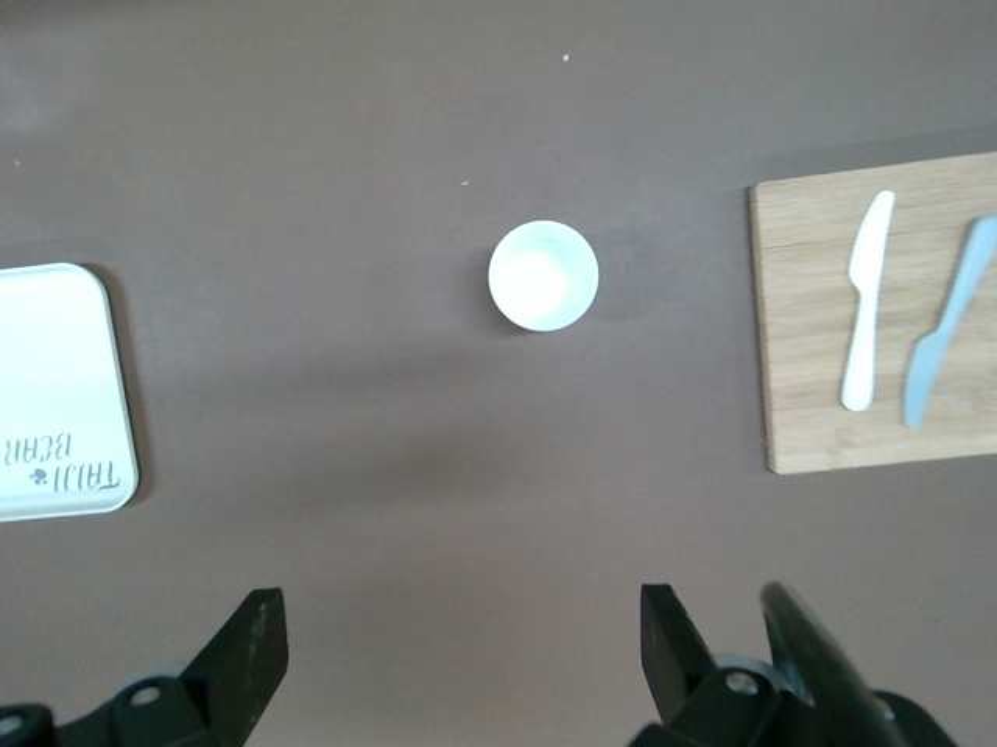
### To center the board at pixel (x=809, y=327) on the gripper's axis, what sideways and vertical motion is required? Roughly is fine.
The end effector points straight at the board at pixel (x=809, y=327) after shifting 26 cm to the right and 6 cm up.

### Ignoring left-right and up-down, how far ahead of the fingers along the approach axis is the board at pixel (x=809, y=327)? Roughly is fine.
Only counting the approach direction, the board at pixel (x=809, y=327) is forward of the fingertip plane by 33 cm.

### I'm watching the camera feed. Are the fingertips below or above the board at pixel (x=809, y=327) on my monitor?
In the shot, the fingertips are below the board at pixel (x=809, y=327).

